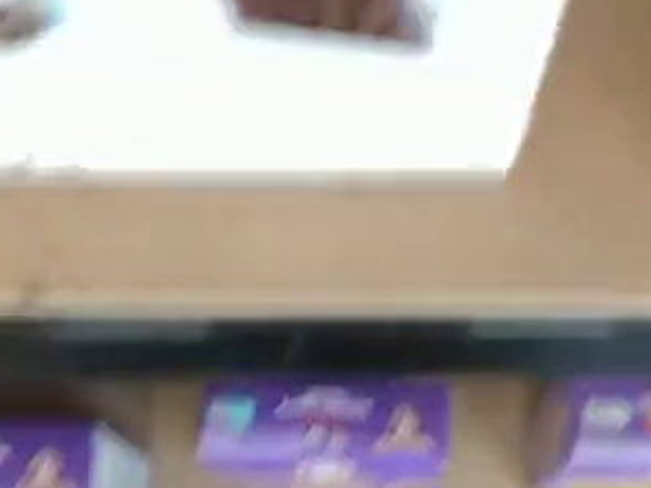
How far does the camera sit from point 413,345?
12.72 inches

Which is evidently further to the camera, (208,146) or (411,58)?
(208,146)

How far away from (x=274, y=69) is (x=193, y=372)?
12.3cm

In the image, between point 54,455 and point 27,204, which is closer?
point 27,204

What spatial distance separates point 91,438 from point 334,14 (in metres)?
0.564

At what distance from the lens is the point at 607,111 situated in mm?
305

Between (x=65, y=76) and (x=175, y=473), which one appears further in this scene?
(x=175, y=473)

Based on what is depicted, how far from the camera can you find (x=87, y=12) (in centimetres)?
22.4

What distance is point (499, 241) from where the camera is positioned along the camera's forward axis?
298 mm

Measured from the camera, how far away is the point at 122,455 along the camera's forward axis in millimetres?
837

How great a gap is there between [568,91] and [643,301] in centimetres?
5.2

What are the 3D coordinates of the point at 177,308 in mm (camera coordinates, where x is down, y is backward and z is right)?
(14, -298, -33)

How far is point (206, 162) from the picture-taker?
0.291m

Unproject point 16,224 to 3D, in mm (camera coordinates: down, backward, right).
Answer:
(-4, -303, -67)

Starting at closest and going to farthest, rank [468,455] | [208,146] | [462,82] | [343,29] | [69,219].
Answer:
[343,29], [462,82], [208,146], [69,219], [468,455]

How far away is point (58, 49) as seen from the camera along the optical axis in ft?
0.780

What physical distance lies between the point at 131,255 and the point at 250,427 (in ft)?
1.497

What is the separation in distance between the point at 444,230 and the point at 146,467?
0.676 metres

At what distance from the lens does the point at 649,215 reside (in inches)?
11.73

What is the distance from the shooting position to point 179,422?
956 mm

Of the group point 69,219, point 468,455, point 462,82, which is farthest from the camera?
point 468,455

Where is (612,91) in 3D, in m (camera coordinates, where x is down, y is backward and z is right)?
(-0.035, -0.306, 0.066)

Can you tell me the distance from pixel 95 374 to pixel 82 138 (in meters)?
0.091
